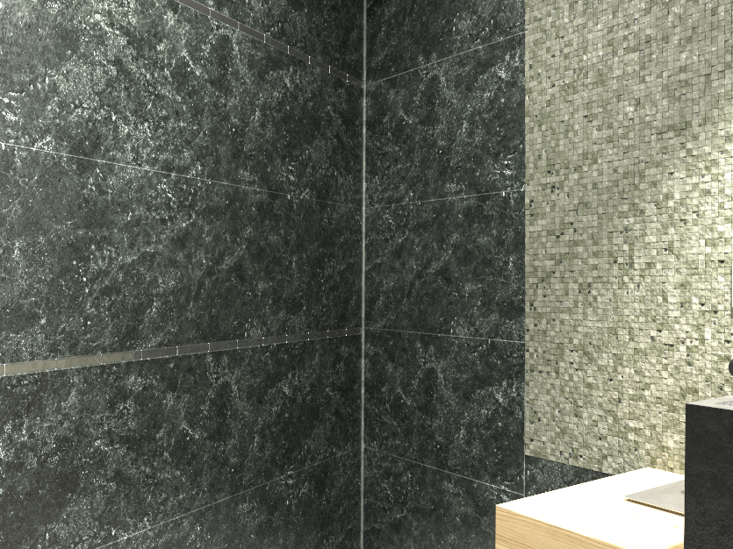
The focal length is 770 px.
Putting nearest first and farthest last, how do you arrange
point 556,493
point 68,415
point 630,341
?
point 556,493 < point 68,415 < point 630,341

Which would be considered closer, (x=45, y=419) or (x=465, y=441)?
(x=45, y=419)

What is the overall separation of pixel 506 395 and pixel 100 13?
1791 millimetres

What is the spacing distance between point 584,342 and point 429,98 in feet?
4.15

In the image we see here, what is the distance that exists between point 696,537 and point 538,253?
1.34 metres

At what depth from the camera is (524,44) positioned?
272 cm

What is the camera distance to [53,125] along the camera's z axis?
2140mm

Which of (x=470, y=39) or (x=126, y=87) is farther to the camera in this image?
(x=470, y=39)

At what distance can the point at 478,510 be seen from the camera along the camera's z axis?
2890 mm

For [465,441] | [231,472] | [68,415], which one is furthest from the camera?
[465,441]

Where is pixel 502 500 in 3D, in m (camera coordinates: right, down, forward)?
(0.50, 0.84, 2.78)

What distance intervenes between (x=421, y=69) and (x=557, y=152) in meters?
0.88

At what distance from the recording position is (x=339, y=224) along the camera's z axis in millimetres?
3382

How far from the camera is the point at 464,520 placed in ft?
9.70

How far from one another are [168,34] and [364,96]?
1233 mm

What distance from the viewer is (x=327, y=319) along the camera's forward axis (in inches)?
130

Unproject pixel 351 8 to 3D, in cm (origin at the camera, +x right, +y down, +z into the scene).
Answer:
(-6, -118, 347)

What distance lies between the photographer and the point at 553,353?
2.58 metres

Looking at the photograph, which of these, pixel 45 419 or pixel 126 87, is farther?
pixel 126 87

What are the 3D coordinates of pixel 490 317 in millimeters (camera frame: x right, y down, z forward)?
(466, 160, 2851)

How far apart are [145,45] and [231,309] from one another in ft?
2.96

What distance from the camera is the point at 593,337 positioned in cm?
244

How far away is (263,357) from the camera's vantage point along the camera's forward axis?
2916mm
